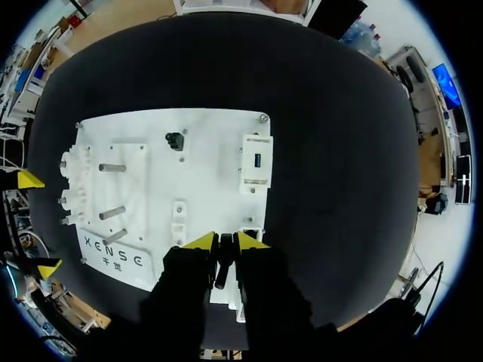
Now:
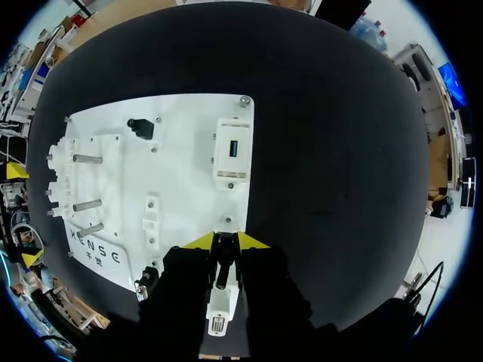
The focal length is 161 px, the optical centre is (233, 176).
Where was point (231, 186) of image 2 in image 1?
[253, 191]
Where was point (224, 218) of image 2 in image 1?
[246, 218]
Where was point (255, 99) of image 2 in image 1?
[270, 115]
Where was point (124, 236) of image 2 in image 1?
[149, 240]
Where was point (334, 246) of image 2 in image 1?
[336, 239]
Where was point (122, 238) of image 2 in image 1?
[147, 242]
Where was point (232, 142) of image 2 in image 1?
[256, 155]
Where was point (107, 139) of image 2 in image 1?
[130, 148]
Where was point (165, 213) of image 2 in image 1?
[193, 217]
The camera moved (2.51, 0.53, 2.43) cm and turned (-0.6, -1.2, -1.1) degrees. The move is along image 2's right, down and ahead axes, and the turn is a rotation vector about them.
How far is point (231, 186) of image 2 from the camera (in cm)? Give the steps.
In image 1: (253, 191)
Lens distortion: small
With the camera's turn undone = (253, 191) rotated by (0.6, 1.2, 1.1) degrees = (256, 190)
Parallax in x = 256 - 231 = 25 px
Pixels from centre = 256 - 233 = 23 px
Depth = (focal length × move right - pixels from centre × move ahead) / parallax = (161 × 2.51 - 23 × 2.43) / 25 = (404.11 - 55.89) / 25 = 348.22 / 25 = 13.9 cm
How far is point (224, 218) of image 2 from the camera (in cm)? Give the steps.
In image 1: (246, 218)
Lens distortion: small
With the camera's turn undone = (246, 218) rotated by (0.6, 1.2, 1.1) degrees = (249, 217)
Parallax in x = 249 - 224 = 25 px
Pixels from centre = 249 - 233 = 16 px
Depth = (focal length × move right - pixels from centre × move ahead) / parallax = (161 × 2.51 - 16 × 2.43) / 25 = (404.11 - 38.88) / 25 = 365.23 / 25 = 14.6 cm
